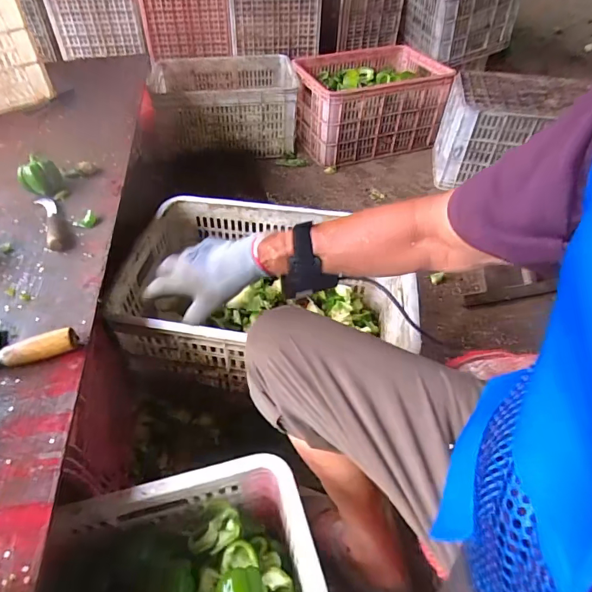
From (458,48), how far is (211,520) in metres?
1.714

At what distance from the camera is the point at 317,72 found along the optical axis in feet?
4.716

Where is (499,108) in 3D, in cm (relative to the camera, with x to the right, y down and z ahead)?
(59.4, -55.5, 121.3)

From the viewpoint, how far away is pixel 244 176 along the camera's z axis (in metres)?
1.516

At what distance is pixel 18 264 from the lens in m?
0.656

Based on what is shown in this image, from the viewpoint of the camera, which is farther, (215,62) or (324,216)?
(215,62)

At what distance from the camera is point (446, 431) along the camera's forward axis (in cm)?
47.8

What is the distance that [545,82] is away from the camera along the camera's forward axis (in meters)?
1.319

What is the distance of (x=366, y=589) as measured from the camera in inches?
23.34

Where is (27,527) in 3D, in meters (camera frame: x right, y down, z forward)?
(-0.267, 0.227, 0.423)

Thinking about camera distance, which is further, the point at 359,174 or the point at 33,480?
the point at 359,174

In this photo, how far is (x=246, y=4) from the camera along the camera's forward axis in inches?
53.78

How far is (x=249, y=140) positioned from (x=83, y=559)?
131.0cm

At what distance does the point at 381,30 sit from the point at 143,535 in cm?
178.8

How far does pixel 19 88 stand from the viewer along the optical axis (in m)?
0.952

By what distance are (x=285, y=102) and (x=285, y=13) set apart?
0.348 m

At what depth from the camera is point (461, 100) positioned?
1.274 m

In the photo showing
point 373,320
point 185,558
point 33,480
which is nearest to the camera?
point 33,480

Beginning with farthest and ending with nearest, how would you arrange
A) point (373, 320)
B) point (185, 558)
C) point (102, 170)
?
point (373, 320)
point (102, 170)
point (185, 558)

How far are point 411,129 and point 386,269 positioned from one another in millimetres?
1194

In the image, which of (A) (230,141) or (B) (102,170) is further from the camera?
(A) (230,141)

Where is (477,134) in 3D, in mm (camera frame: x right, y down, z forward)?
(548, -495, 1258)

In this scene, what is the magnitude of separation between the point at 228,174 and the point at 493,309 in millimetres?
984
